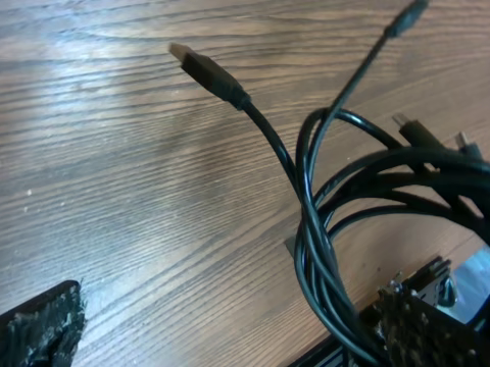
Relative to the gripper, the pale-tipped plug near (183, 51) is on the left.
The approach-axis offset between the TCP and the pale-tipped plug near (183, 51) is 171 mm.
